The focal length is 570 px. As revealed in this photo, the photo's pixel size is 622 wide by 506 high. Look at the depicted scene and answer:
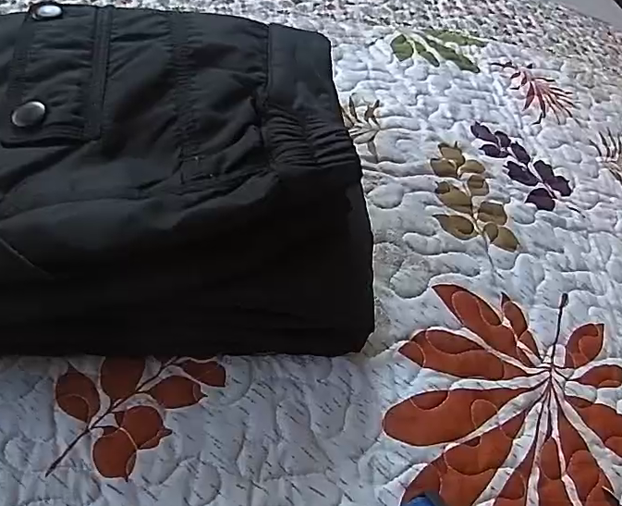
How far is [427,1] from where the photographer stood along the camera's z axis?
0.59m

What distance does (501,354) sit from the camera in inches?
11.86

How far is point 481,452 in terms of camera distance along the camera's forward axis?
0.26 metres

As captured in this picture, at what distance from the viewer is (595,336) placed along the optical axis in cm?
32.5

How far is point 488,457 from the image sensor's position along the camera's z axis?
0.860 ft

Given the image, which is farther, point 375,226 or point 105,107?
point 375,226

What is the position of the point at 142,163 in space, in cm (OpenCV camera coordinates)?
(-7.7, -4.3, 25.4)

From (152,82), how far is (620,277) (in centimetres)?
33.0

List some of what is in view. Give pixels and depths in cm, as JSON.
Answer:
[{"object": "floral quilt", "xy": [266, 445], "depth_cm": 24.3}, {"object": "black pants", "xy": [63, 194], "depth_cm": 22.1}]

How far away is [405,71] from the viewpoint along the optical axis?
471 mm

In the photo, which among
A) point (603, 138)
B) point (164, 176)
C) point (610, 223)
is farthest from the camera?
point (603, 138)

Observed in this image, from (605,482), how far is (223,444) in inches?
8.24

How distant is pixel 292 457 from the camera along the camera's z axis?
241 mm

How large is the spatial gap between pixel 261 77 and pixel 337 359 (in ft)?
0.47

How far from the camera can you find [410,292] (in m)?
0.32

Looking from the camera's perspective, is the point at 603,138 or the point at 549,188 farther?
the point at 603,138

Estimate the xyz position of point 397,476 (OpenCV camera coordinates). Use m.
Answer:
(0.044, 0.100, 0.246)

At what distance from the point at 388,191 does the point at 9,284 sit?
9.51 inches
